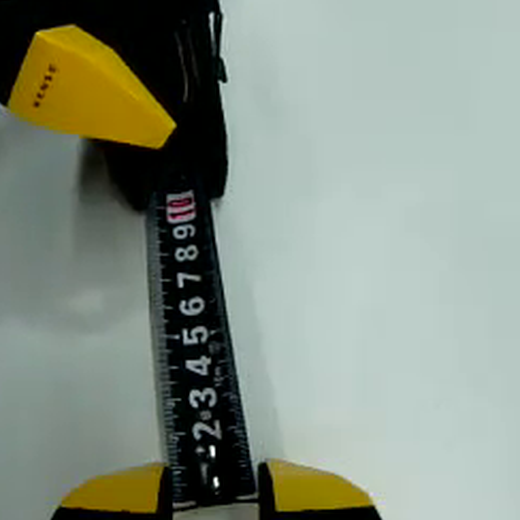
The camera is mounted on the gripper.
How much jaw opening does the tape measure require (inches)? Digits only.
0.9

